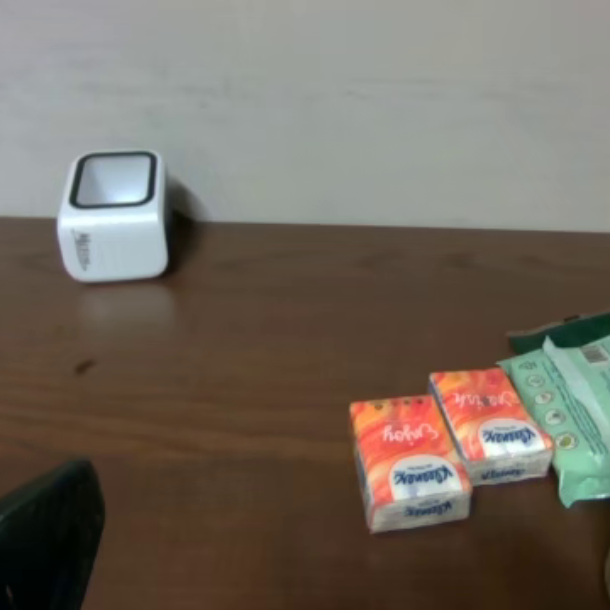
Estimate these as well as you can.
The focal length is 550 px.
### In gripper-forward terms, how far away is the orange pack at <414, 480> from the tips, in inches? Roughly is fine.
About 6 in.

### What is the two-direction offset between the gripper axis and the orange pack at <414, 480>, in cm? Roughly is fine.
2 cm to the right, 13 cm down.

